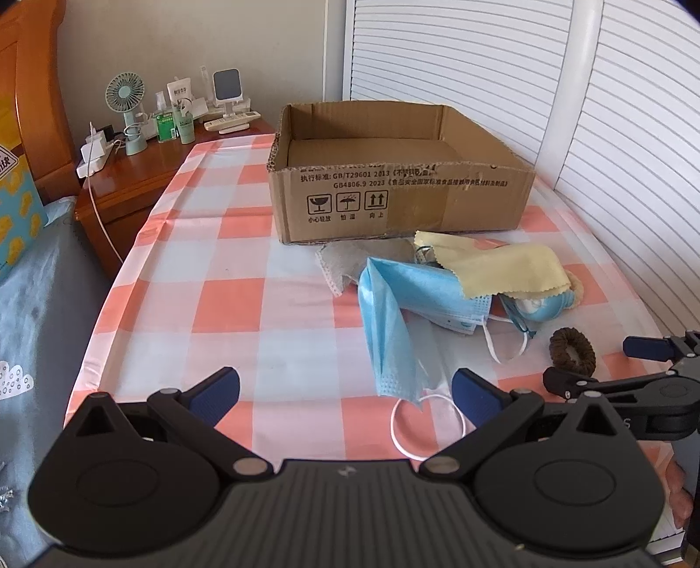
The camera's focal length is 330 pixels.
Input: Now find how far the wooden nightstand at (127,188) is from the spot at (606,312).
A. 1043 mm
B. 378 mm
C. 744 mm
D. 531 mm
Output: C. 744 mm
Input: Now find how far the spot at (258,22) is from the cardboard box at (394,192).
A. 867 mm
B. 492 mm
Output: A. 867 mm
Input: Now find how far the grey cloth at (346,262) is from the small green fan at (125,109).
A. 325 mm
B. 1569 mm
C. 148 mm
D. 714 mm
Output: D. 714 mm
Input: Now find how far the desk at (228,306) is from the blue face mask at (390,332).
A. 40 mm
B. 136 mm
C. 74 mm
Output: B. 136 mm
